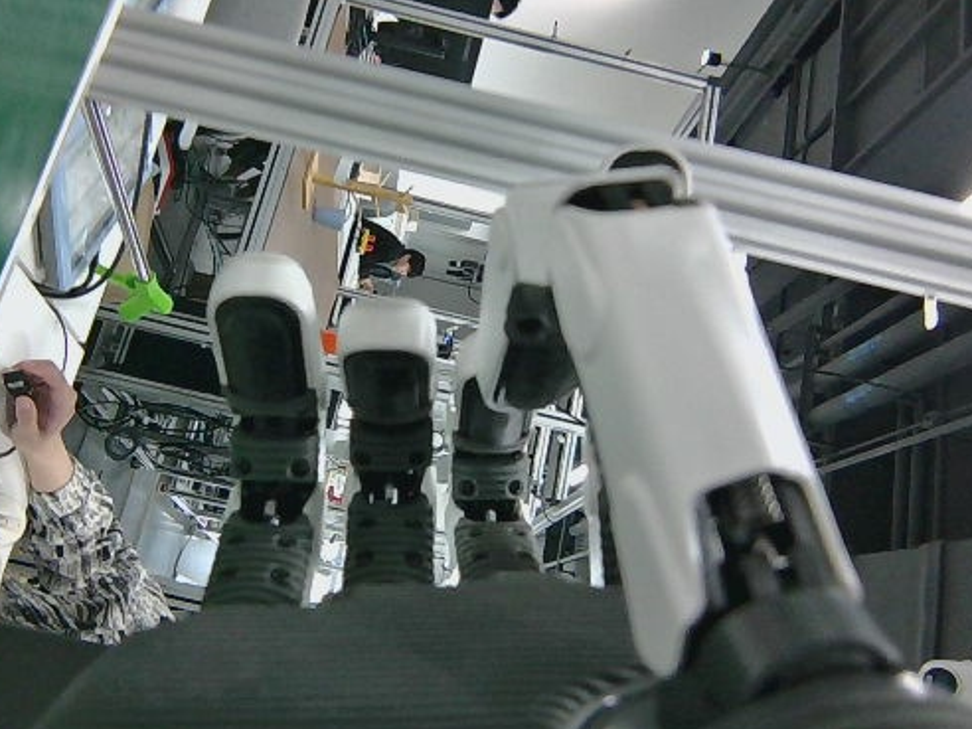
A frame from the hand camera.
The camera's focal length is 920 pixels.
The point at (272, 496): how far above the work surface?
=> 13.3 centimetres.
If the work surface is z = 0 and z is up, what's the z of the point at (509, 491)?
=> 18.5 centimetres.
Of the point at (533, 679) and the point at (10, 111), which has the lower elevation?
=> The point at (10, 111).
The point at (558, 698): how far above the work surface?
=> 18.3 centimetres.
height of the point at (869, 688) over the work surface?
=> 20.8 centimetres.
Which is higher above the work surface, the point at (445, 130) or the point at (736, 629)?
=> The point at (736, 629).
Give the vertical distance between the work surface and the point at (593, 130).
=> 23.5 centimetres.
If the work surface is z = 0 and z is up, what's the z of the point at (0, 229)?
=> 0.0 centimetres.
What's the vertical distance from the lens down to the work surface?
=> 15.7 centimetres.
